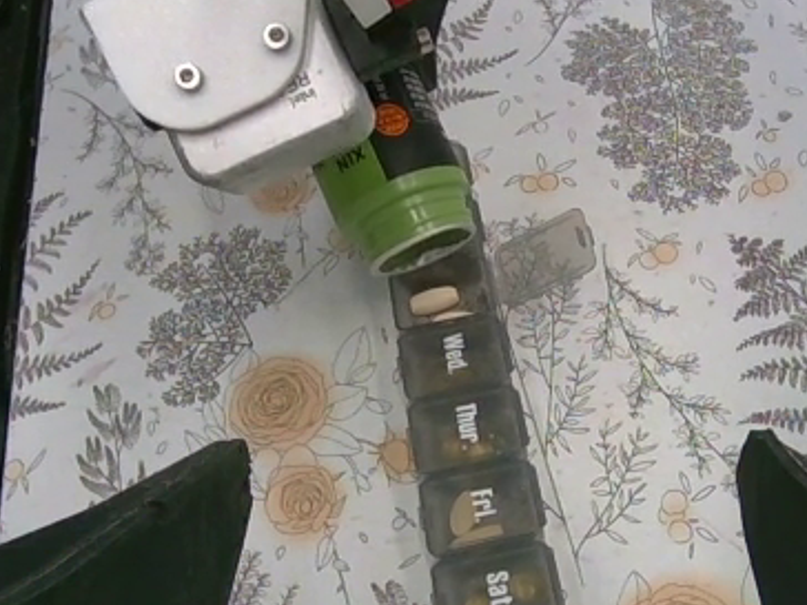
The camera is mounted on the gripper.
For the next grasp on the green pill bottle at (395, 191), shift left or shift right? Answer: left
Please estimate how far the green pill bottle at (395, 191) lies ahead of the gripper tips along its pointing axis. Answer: 14.4 cm
